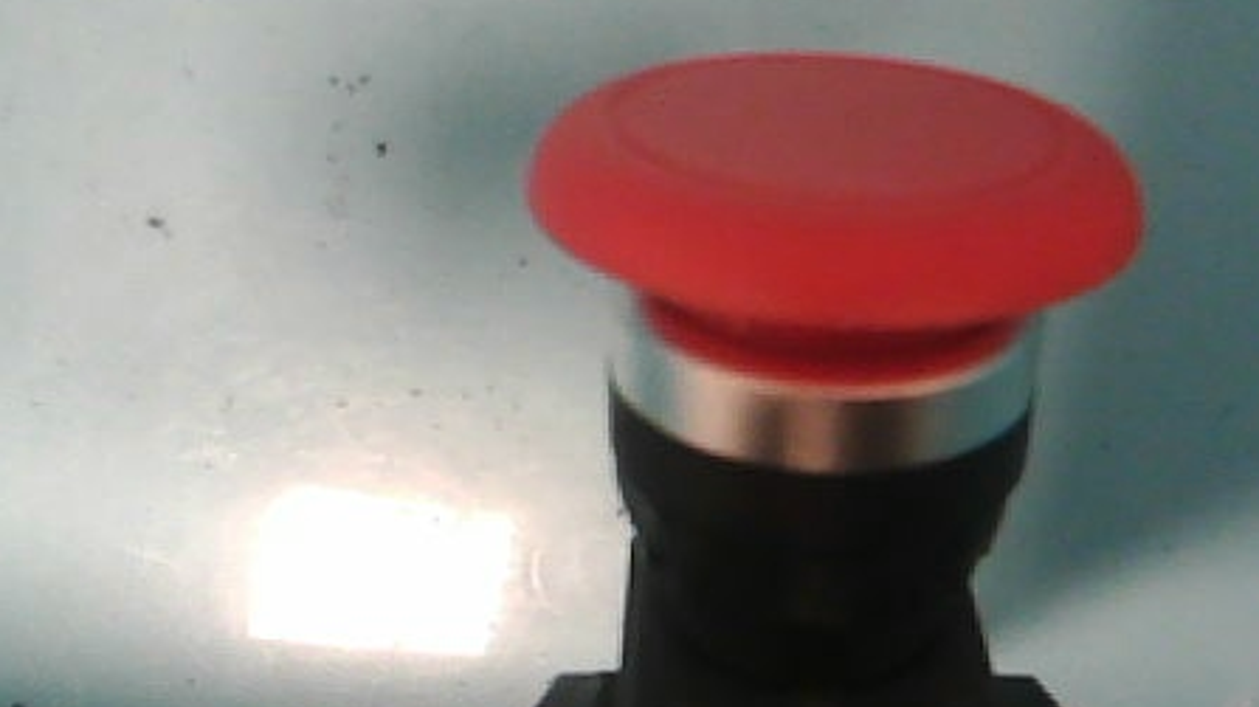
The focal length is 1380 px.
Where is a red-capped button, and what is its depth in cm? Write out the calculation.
Location: (795, 192)
Opposite edges: (530, 200), (1136, 191)
Size in pixels = sqrt((1136 - 530)^2 + (200 - 191)^2) = 606 px
Real size ≈ 3.9 cm
Depth = focal length * real size / size in pixels = 1380 * 3.9 / 606 = 8.9 cm
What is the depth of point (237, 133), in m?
0.140
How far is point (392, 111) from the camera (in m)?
0.139
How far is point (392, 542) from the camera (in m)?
0.153
